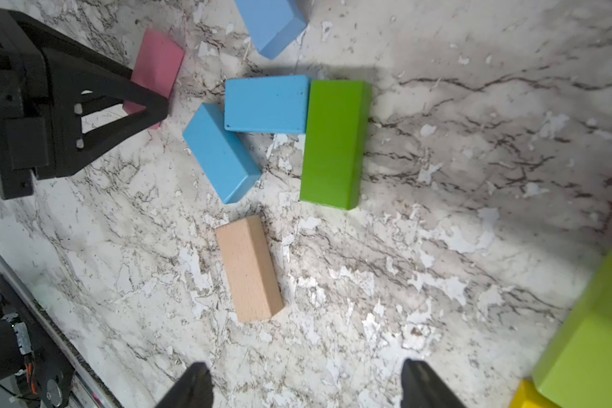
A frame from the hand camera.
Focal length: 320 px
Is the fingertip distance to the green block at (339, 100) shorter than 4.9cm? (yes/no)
no
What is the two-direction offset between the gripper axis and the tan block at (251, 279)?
left: 3.1cm and down: 4.1cm
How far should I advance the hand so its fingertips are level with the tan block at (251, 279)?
9.5cm
